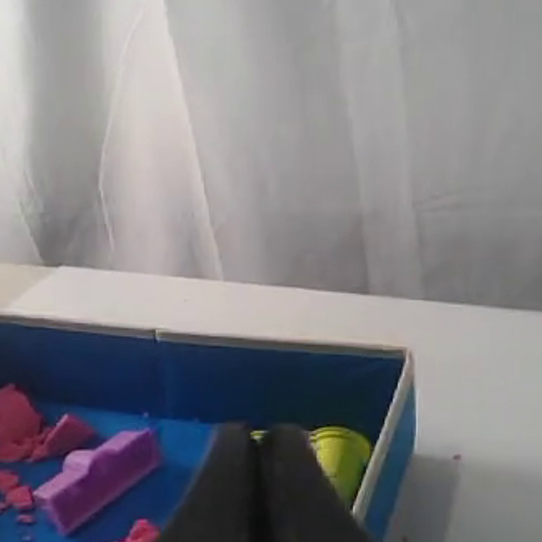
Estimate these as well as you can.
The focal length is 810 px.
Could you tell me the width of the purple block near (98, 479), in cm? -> 4.5
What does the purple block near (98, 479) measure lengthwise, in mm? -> 99
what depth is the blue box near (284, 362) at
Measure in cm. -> 62.8
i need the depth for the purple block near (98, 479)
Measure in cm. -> 58.4
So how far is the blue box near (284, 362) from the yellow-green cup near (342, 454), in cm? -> 9.0
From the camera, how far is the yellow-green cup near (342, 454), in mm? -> 569
